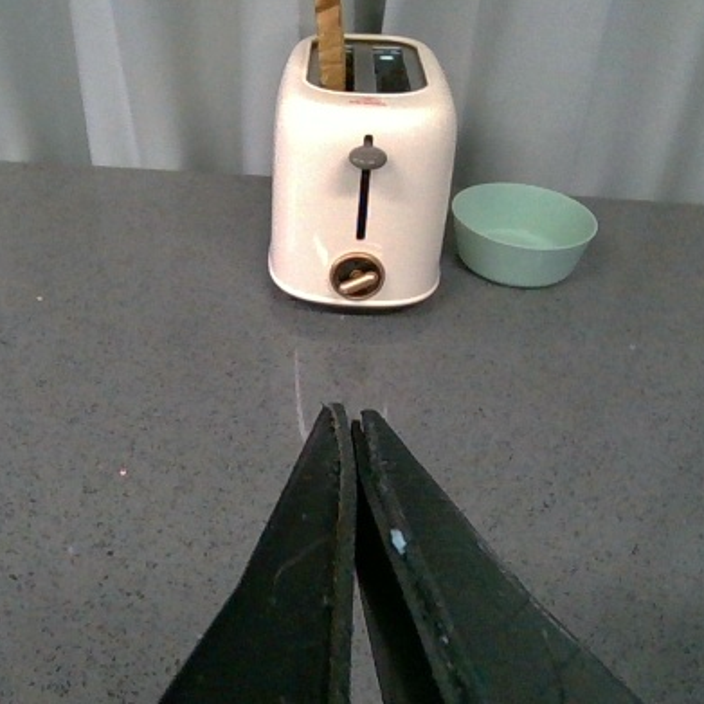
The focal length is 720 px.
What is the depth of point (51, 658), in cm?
32.0
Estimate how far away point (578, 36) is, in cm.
66.0
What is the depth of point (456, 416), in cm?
46.1
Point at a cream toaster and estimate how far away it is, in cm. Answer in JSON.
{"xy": [362, 153], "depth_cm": 45.8}
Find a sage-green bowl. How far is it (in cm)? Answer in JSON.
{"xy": [519, 249], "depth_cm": 56.2}
